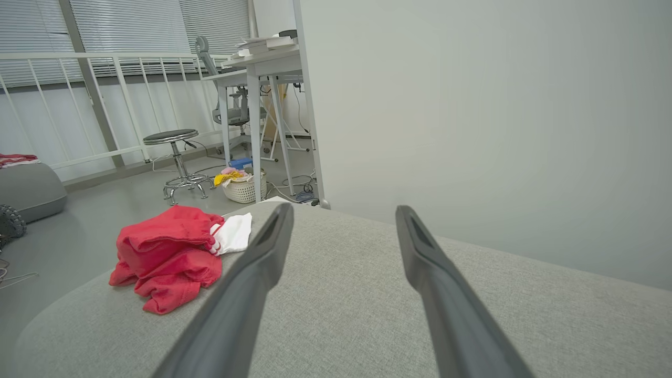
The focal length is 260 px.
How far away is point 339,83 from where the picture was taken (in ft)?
2.29

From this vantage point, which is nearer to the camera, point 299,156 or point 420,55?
point 420,55

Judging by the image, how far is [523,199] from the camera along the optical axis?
521 mm

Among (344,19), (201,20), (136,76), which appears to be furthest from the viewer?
(201,20)

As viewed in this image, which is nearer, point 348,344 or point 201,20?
point 348,344

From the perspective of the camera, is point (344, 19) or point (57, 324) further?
point (344, 19)

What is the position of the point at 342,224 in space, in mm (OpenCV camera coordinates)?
(15, 70, 500)

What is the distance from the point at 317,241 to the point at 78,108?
3.05 meters

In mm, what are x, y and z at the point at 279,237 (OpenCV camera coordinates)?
(-19, 17, 91)

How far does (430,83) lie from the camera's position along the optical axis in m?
0.55

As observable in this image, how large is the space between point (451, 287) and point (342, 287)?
10.85 inches

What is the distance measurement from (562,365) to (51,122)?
3.37 m

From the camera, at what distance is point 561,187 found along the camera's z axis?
472mm

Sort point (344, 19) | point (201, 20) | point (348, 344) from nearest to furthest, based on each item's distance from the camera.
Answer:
point (348, 344)
point (344, 19)
point (201, 20)

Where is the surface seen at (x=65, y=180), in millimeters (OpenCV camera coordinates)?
(-2546, -79, 2336)

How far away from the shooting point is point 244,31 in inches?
127.34

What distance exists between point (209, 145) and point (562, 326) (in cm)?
359.5

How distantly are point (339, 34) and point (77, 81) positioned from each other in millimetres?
2868

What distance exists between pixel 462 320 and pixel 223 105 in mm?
2026

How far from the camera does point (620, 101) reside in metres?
0.38

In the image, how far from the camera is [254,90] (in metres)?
1.18

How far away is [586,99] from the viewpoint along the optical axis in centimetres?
40.7

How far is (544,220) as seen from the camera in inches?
20.03
